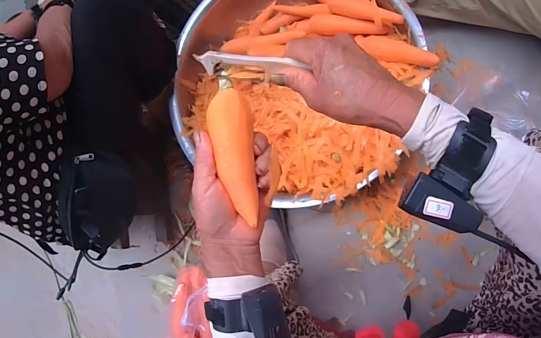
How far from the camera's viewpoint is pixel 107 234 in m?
0.596

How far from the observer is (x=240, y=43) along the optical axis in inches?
29.74

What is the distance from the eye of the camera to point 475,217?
239mm

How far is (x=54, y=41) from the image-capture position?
45.0cm

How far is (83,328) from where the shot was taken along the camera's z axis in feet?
3.383

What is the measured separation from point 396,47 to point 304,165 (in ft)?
0.942

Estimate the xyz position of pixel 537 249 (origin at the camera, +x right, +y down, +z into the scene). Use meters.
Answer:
(0.222, 0.064, 0.210)

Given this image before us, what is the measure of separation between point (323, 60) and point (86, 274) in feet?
3.514

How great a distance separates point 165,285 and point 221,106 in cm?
71.7

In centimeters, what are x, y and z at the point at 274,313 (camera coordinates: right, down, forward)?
(0.4, 12.9, 28.3)

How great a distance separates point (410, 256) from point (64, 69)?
0.774 meters

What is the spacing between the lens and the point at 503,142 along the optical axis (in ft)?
0.714

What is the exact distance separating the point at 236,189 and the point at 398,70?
1.417 feet

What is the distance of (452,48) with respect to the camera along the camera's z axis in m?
0.678

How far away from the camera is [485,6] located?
531 mm

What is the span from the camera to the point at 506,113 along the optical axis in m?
0.577

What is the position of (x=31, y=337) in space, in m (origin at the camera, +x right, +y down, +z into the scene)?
(-1.120, 0.780, 1.137)
